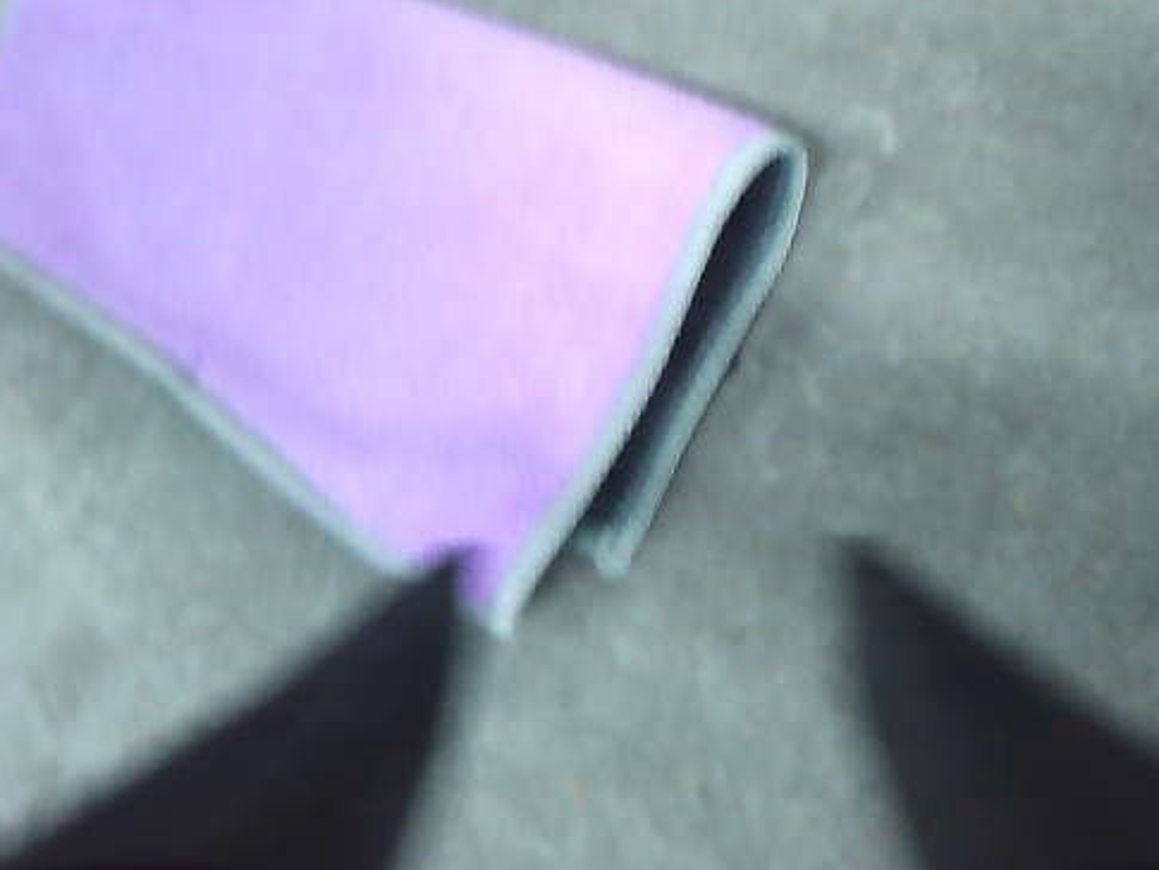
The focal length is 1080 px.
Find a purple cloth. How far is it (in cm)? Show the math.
Position in the image: (400, 225)
Endpoints: (224, 425), (451, 9)
Span in the image = √((451 - 224)² + (425 - 9)²) = 474 px
Actual span ≈ 11.2 cm
Distance from the camera = focal length · actual span / span in the image = 1080 · 11.2 / 474 = 25.5 cm
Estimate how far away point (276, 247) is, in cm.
26.8
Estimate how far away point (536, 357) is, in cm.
22.7
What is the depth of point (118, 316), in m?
0.271
